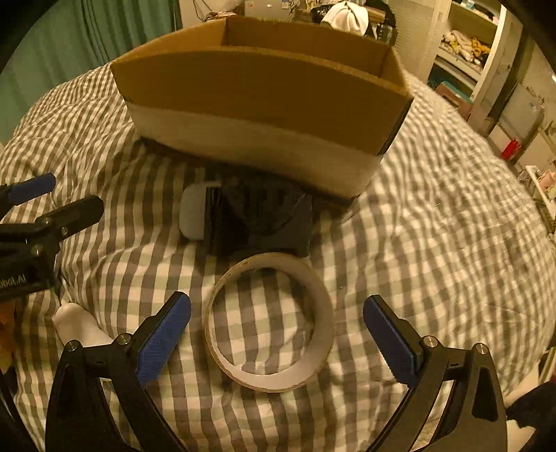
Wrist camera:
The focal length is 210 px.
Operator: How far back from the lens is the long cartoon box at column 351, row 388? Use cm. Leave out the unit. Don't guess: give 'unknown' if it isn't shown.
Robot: unknown
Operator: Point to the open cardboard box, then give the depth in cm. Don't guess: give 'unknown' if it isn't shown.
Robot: column 264, row 97, 9.9 centimetres
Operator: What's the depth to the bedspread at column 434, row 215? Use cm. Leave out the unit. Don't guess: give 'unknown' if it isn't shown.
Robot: 18.3
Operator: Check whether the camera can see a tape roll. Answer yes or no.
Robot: yes
